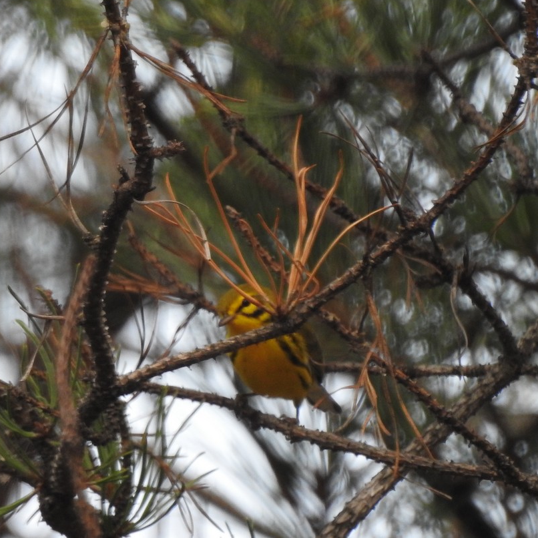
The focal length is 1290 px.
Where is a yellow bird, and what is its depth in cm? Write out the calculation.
Location: (274, 354)
Edge pixels: (221, 298), (328, 412)
Apparent size = √((328 − 221)² + (412 − 298)²) = 156 px
True size ≈ 9.8 cm
Distance from the camera = focal length × true size / apparent size = 1290 × 9.8 / 156 = 81.0 cm
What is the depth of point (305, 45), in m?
0.730
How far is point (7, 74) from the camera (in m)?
0.786
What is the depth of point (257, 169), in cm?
73.8
